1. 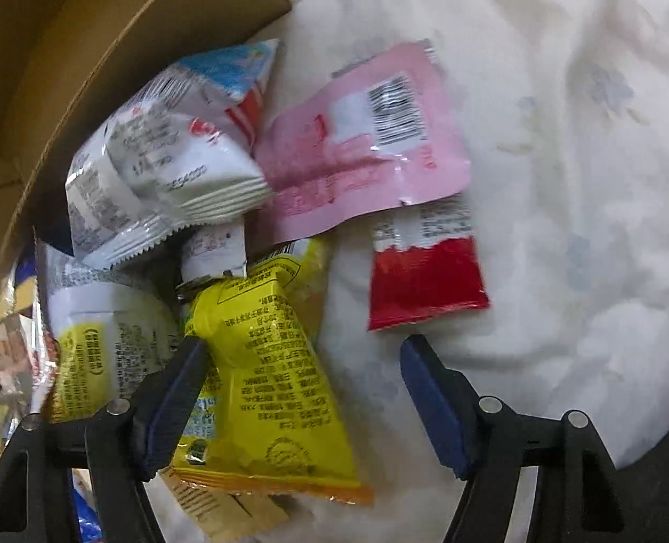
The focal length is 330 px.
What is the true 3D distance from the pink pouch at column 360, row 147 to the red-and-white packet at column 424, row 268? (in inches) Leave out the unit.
1.7
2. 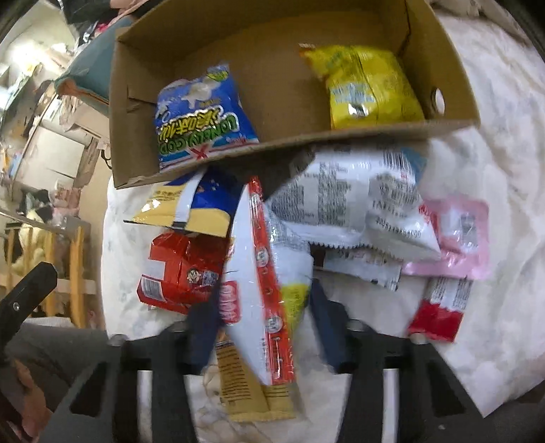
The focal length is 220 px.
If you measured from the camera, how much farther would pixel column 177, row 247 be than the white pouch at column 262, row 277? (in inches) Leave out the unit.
2.6
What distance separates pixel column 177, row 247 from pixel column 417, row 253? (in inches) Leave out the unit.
6.4
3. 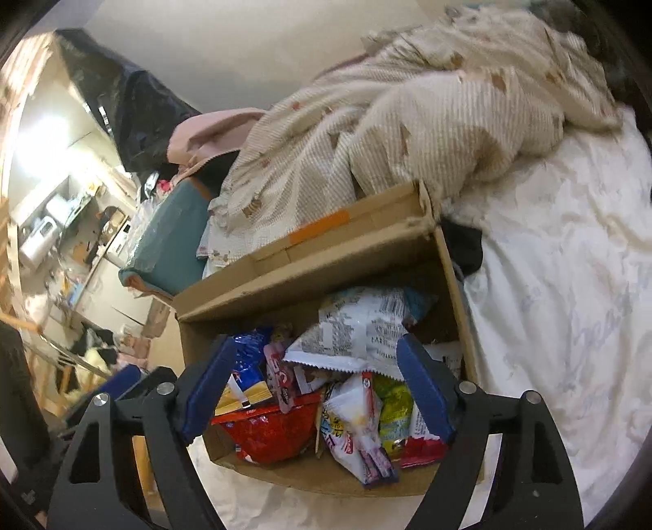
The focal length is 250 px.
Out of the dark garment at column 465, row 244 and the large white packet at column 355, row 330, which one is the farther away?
dark garment
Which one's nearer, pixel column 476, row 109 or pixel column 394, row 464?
pixel column 394, row 464
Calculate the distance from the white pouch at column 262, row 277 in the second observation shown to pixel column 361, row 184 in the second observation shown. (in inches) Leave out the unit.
2.6
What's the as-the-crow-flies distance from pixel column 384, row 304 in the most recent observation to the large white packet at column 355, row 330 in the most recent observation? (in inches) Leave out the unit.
1.1
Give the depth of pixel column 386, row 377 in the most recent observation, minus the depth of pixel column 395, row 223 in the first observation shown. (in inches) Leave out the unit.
3.3
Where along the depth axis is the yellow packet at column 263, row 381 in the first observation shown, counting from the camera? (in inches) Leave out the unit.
3.9
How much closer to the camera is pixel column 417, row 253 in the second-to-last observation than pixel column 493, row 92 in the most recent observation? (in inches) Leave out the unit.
3.5
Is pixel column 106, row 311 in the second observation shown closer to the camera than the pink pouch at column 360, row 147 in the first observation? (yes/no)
No
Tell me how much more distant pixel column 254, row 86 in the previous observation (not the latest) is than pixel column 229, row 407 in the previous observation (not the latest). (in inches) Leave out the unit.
2.7
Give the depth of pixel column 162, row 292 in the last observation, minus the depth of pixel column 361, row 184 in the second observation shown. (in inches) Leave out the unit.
16.8
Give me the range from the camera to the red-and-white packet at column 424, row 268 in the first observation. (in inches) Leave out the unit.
3.9
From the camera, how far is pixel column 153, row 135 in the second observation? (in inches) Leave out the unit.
7.9
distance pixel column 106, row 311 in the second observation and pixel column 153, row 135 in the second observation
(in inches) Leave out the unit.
10.8
